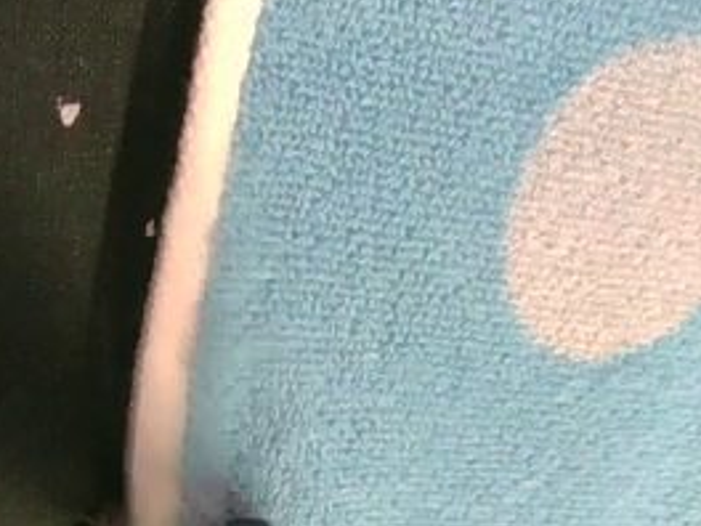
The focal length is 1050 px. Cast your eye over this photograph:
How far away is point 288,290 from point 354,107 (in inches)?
0.97

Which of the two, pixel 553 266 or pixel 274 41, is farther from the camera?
pixel 553 266

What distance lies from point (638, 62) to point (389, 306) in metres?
0.045

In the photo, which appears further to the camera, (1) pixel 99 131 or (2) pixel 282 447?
(2) pixel 282 447

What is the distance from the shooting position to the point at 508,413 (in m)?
0.161

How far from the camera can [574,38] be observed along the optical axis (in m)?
0.142

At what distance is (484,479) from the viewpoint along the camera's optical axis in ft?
0.536

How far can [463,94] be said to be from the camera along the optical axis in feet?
0.455

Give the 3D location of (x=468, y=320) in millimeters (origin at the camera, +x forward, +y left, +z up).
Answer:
(152, -16, -8)

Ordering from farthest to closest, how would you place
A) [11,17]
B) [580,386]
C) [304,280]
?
[580,386], [304,280], [11,17]

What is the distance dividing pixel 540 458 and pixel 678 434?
0.025 meters

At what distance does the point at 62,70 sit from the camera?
0.122 metres

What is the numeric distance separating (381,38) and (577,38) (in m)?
0.027

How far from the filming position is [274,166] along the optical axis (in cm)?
13.3

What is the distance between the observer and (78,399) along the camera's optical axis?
13.8 centimetres

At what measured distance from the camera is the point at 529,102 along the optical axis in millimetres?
142

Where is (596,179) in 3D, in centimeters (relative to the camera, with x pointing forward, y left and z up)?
(15.1, -3.3, 1.1)

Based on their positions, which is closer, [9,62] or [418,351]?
[9,62]

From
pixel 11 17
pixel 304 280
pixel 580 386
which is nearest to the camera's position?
pixel 11 17

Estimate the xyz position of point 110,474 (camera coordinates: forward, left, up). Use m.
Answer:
(0.145, 0.034, -0.030)

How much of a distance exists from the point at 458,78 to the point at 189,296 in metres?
0.043

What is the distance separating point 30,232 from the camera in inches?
4.99
